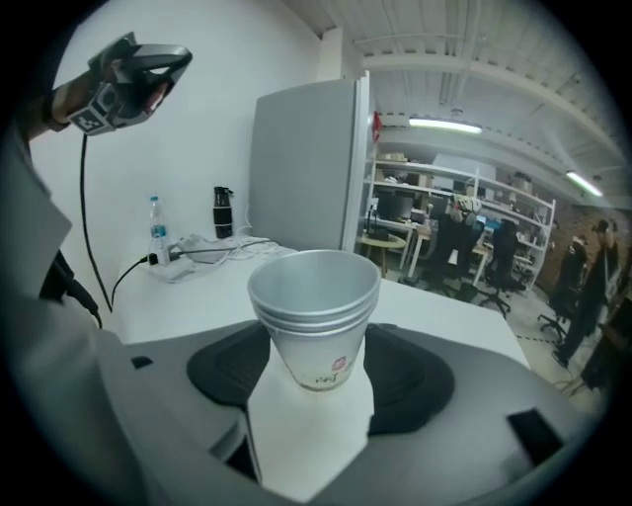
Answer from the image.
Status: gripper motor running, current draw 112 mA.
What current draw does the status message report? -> The status message reports a current draw of 112 mA.
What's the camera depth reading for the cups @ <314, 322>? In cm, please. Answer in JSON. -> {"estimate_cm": 6.1}
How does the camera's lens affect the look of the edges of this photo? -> The wide fisheye view curves the scene and leaves the corners black.
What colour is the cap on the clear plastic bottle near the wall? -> The cap on the bottle is blue.
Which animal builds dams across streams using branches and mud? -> The beaver
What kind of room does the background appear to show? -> It looks like an office or workshop with desks, chairs and shelves.
